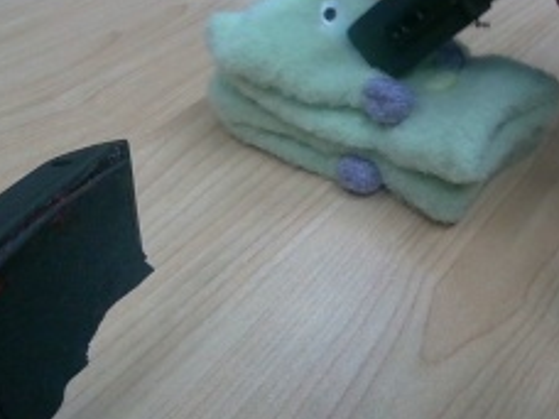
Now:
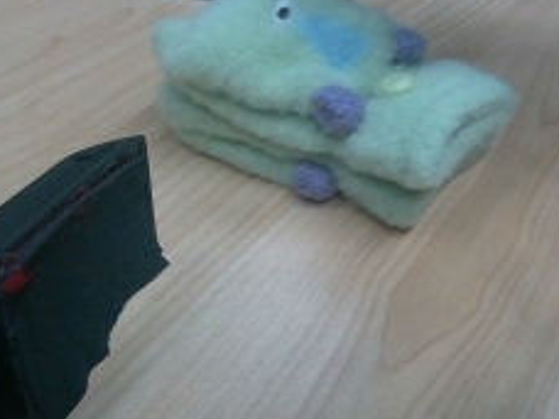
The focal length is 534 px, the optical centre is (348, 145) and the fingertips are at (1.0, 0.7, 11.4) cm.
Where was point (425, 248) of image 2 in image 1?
[470, 243]
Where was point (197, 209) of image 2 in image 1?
[244, 199]
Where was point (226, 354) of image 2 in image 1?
[270, 340]
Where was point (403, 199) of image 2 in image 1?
[447, 193]
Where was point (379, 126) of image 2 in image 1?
[422, 120]
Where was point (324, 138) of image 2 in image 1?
[369, 133]
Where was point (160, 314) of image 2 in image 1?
[206, 300]
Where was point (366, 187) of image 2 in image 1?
[410, 181]
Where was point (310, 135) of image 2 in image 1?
[355, 130]
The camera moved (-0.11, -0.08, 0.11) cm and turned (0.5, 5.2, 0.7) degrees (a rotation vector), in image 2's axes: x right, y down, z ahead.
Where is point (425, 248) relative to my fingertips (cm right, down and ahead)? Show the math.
Match in image 1: (470, 243)
Lens distortion: small
Without the rotation = (470, 243) rotated by (-0.5, -5.2, -0.7) degrees = (421, 245)
Shift in x = 421 - 425 = -4 px, too small to triangulate
Depth by eye ≈ 16.6 cm
Right of the camera = (x - centre x) * depth / focal length = (425 - 348) * 16.6 / 534 = 2.4 cm
Down from the camera = (y - centre y) * depth / focal length = (248 - 145) * 16.6 / 534 = 3.2 cm
From the fingertips = (right, down, depth) - fingertips = (2.4, 3.2, 16.6) - (1.0, 0.7, 11.4) = (1.4, 2.5, 5.2) cm
If I closed now, would that point be between the fingertips? no
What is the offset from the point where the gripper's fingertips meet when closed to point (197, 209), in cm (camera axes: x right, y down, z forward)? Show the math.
Match in image 1: (244, 199)
Lens distortion: small
Without the rotation = (244, 199) rotated by (-0.5, -5.2, -0.7) degrees = (193, 207)
Shift in x = 193 - 197 = -4 px, too small to triangulate
Depth by eye ≈ 17.6 cm
Right of the camera = (x - centre x) * depth / focal length = (197 - 348) * 17.6 / 534 = -5.0 cm
Down from the camera = (y - centre y) * depth / focal length = (209 - 145) * 17.6 / 534 = 2.1 cm
From the fingertips = (right, down, depth) - fingertips = (-5.0, 2.1, 17.6) - (1.0, 0.7, 11.4) = (-6.0, 1.4, 6.2) cm
If I closed now, would that point be between the fingertips? no
